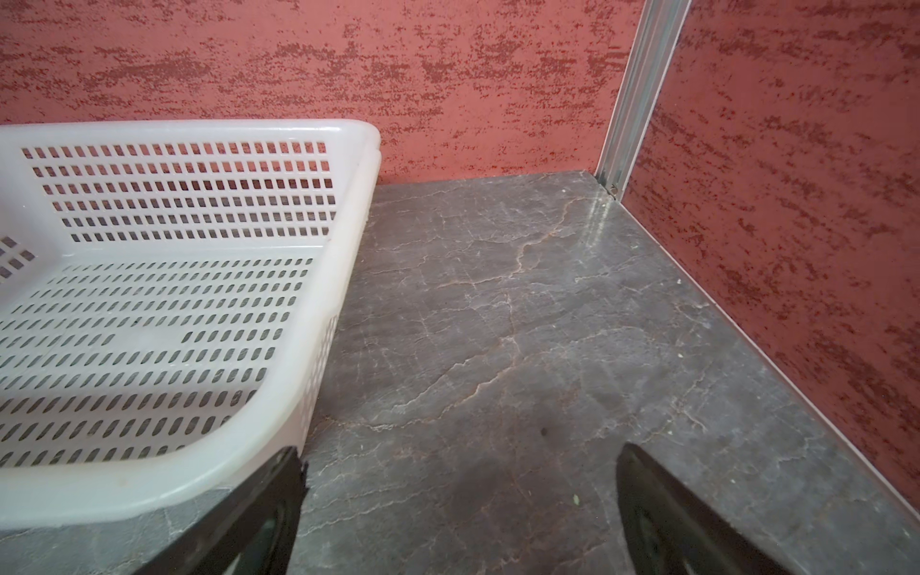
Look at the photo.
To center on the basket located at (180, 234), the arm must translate left.
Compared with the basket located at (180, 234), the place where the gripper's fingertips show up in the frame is lower.
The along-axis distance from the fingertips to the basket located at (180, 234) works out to 22.2 cm.
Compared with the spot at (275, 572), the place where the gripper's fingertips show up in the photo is higher.
